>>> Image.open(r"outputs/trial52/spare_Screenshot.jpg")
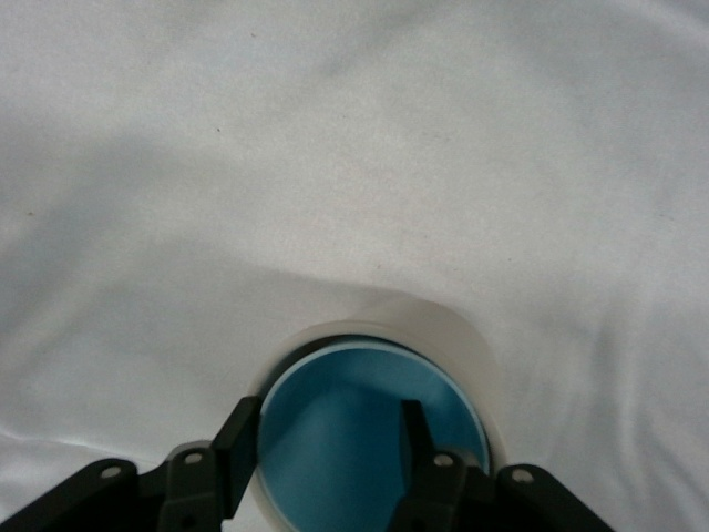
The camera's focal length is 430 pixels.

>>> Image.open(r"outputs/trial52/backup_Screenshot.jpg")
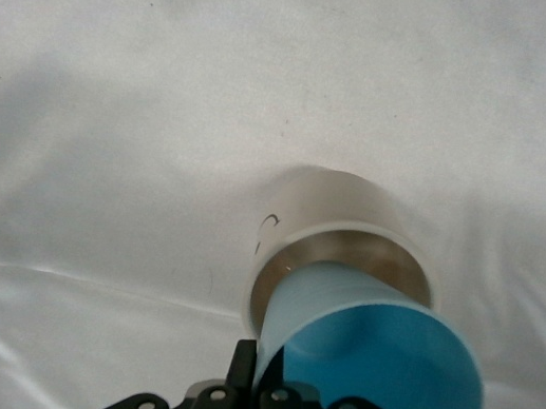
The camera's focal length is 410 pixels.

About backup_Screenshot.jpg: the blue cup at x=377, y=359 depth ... 18.8 cm
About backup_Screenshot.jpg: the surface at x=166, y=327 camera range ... 28.5 cm
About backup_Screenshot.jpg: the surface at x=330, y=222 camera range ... 22.5 cm
